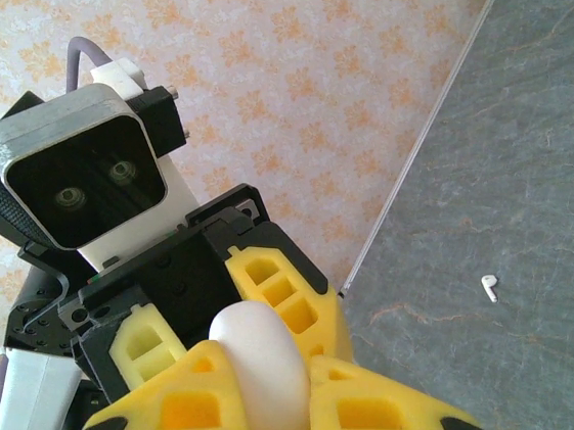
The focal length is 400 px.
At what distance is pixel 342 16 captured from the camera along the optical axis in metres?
0.682

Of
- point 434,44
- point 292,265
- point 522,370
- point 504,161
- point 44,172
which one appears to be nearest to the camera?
point 44,172

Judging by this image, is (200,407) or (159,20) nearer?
(200,407)

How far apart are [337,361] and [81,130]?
0.308ft

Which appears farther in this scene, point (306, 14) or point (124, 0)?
point (306, 14)

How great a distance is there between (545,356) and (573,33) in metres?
0.400

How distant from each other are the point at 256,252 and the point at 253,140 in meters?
0.569

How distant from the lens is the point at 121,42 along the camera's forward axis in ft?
1.952

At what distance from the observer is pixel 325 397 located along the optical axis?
0.227 feet

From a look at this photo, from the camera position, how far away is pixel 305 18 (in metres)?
0.665

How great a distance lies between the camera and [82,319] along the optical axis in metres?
0.153

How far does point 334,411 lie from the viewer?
6.5 centimetres

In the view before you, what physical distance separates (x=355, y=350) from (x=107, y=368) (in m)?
0.590

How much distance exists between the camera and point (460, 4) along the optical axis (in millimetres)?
737

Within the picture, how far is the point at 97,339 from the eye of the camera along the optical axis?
0.425 feet

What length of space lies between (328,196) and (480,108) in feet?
0.975

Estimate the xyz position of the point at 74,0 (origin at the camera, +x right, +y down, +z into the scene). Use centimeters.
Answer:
(-30.2, -30.4, 56.3)

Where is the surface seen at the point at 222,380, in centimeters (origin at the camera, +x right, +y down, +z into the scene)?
(-1.2, 3.2, 7.5)

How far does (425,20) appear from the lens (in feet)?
2.386

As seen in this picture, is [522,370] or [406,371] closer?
[522,370]

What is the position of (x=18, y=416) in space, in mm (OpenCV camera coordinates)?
(-231, 174, 336)

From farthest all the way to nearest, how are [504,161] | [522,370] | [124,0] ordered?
1. [124,0]
2. [504,161]
3. [522,370]

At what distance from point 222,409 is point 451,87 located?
2.364ft
